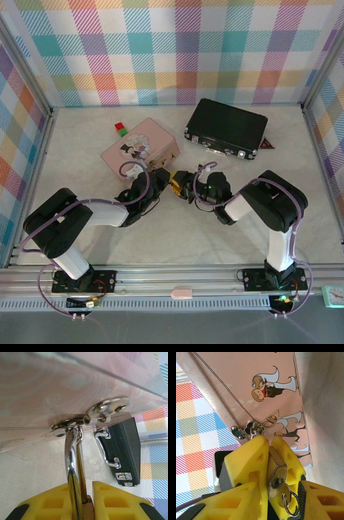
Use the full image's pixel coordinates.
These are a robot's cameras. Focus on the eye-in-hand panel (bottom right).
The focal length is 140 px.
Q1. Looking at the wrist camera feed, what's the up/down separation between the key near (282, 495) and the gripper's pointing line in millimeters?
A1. 7 mm down

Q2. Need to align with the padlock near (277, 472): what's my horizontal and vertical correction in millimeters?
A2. 1 mm to the left / 10 mm up

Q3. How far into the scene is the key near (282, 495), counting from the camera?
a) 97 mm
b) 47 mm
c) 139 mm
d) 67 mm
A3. a

